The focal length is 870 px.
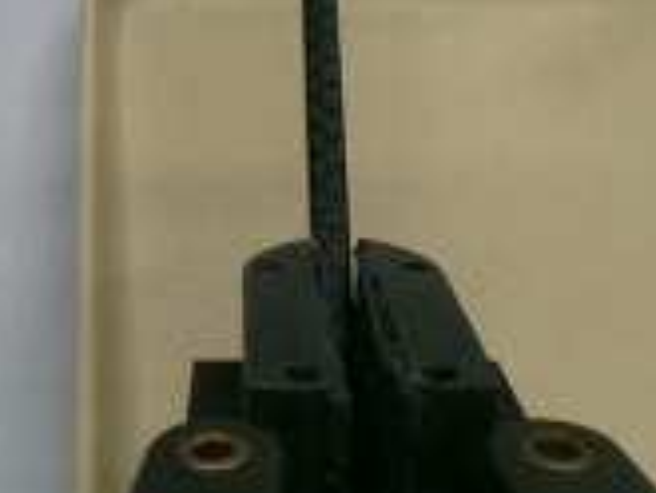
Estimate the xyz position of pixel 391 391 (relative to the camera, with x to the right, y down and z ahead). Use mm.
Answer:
(6, 13, 78)

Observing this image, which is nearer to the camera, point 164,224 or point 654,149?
point 164,224

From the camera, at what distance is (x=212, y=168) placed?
17.3 cm

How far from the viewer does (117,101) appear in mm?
180

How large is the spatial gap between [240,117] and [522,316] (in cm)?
7.1

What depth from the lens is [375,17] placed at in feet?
0.698

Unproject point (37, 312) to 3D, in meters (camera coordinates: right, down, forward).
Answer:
(-0.051, 0.012, 0.148)

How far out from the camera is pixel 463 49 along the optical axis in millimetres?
210

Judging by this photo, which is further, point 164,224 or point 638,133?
point 638,133

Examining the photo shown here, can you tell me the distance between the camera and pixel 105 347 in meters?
0.141

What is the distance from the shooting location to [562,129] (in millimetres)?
199

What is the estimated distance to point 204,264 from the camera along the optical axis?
15.9cm

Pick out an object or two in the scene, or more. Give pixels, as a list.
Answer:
- stick (320,69)

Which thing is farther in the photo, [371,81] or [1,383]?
[371,81]

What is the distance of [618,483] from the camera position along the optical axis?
0.066 meters

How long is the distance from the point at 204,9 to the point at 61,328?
0.302ft

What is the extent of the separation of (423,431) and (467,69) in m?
0.147

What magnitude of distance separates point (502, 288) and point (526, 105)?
0.178 feet
